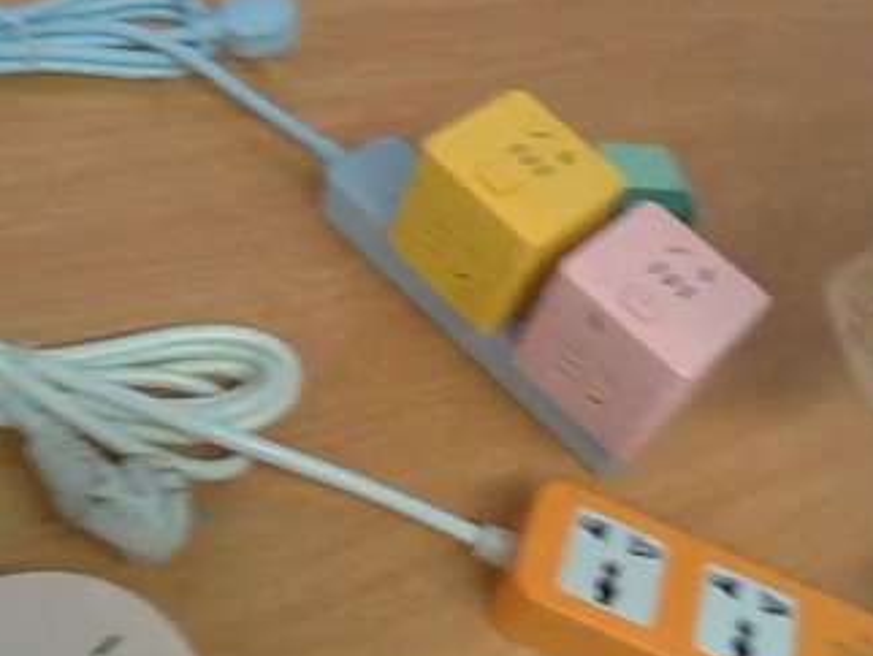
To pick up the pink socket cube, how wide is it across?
3.1 inches
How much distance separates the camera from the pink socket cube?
14.2 inches
